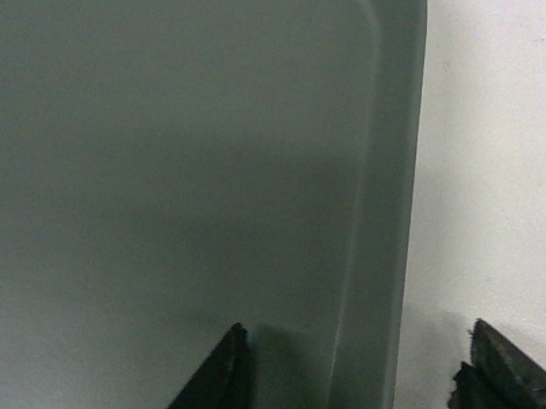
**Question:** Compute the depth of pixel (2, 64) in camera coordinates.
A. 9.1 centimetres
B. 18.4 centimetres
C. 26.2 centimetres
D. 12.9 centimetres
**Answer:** D

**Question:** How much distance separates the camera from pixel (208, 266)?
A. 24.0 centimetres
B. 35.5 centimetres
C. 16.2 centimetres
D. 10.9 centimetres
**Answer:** D

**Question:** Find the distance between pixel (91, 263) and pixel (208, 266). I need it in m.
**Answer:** 0.023 metres

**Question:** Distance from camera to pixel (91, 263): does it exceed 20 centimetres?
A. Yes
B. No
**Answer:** B

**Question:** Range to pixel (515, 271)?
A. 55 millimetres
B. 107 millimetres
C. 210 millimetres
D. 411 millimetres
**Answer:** B

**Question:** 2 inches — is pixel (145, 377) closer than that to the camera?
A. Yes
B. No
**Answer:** B

